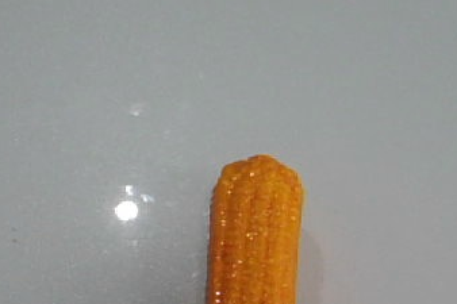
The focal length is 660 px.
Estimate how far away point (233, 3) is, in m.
0.435
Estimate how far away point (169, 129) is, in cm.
38.8
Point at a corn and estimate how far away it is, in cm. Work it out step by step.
Position in the image: (256, 222)
Edges: (208, 295), (295, 301)
Span in the image = √((295 − 208)² + (301 − 295)²) = 87 px
True span ≈ 4.0 cm
Distance from the camera = focal length × true span / span in the image = 660 × 4.0 / 87 = 30.3 cm
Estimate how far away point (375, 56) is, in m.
0.412
